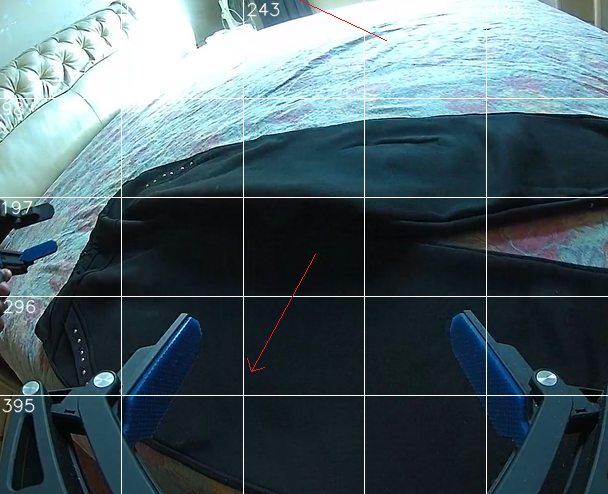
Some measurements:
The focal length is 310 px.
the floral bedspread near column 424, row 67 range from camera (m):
0.372
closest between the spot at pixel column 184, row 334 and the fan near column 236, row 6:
spot at pixel column 184, row 334
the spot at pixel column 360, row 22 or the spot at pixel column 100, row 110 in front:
spot at pixel column 360, row 22
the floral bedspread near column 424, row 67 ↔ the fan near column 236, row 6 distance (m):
2.687
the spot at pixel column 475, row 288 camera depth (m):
0.157
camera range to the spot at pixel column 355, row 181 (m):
0.230
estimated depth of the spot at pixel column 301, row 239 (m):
0.218
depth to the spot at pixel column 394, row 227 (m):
0.194
